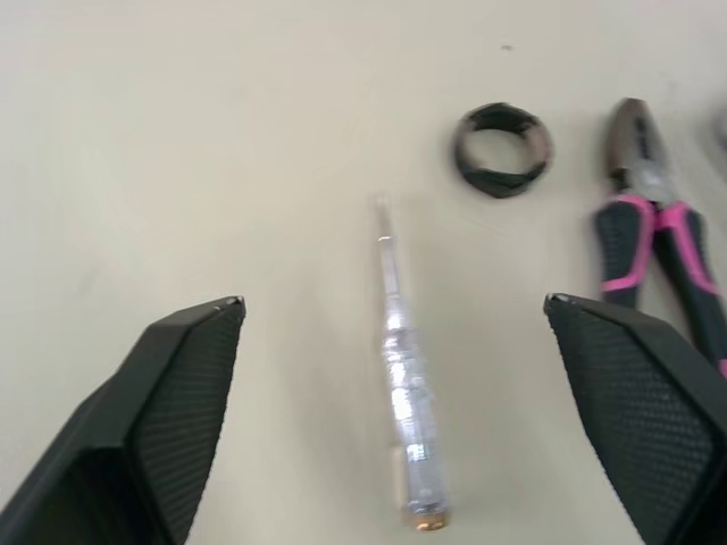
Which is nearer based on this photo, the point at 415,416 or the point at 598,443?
the point at 598,443

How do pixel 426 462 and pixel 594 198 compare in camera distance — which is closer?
pixel 426 462

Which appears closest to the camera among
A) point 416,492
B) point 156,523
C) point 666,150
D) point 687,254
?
point 156,523

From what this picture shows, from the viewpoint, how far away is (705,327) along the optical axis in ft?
0.576

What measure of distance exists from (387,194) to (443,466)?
0.111 meters

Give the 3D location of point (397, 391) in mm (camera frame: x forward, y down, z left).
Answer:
(165, 43, -14)

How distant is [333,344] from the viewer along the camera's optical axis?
0.567ft

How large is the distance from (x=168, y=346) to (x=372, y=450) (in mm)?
113

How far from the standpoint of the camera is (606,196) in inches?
7.89

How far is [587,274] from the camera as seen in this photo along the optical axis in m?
0.187

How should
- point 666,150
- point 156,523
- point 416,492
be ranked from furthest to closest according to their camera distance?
point 666,150, point 416,492, point 156,523

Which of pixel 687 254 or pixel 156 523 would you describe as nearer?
pixel 156 523

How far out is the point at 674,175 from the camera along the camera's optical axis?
8.19 inches

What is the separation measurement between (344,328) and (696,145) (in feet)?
0.639

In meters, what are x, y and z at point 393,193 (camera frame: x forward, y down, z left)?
(0.194, -0.035, -0.015)

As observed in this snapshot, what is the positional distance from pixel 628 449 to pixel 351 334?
11.3cm

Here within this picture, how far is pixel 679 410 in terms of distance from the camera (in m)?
0.061

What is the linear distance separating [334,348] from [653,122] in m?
0.192

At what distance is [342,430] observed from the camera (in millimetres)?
163

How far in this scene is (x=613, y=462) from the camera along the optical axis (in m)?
0.076

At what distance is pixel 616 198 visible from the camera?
192 millimetres

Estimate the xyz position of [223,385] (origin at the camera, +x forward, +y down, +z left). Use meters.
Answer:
(0.090, 0.023, 0.027)

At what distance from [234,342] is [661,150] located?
20.7 centimetres
